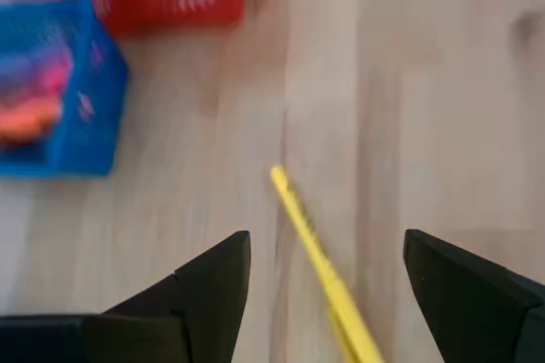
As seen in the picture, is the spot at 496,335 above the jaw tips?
No.

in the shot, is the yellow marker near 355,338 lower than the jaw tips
Yes.

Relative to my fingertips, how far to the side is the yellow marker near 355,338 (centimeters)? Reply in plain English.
The left/right displacement of the yellow marker near 355,338 relative to the tool tip is 2.4 centimeters to the right.

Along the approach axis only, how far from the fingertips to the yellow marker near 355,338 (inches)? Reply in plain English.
Along where the gripper points, the separation between its tips and the yellow marker near 355,338 is 1.7 inches.

